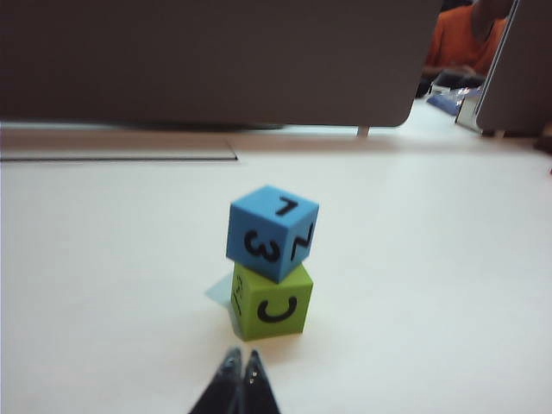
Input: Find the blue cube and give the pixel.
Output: column 272, row 231
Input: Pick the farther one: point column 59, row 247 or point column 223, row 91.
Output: point column 223, row 91
